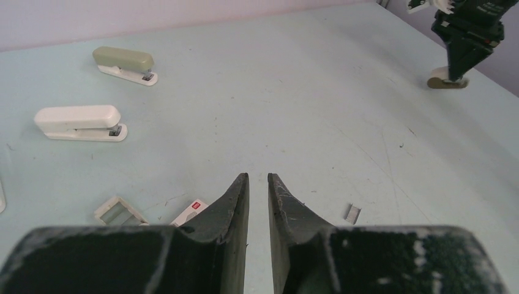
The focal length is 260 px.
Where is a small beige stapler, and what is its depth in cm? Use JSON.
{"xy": [125, 64], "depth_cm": 42.6}
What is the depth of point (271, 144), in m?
0.402
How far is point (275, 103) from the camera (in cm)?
45.9
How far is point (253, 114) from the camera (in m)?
0.437
